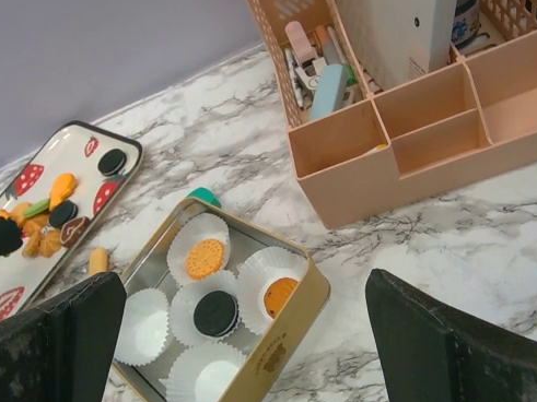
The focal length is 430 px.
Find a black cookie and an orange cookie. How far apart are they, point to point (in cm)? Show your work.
Black cookie: pixel (216, 315), depth: about 42.1 cm
Orange cookie: pixel (206, 256), depth: about 46.2 cm
Difference across the image: about 5.7 cm
Depth difference = 46.2 - 42.1 = 4.1 cm
Distance = sqrt(difference across the image^2 + depth difference^2) = sqrt(5.7^2 + 4.1^2) = 7.0 cm
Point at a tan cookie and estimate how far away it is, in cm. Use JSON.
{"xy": [31, 250], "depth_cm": 62.1}
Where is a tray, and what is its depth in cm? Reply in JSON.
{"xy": [4, 285], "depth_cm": 61.3}
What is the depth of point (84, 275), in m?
0.557
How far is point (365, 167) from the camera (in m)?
0.370
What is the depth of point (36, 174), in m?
0.739
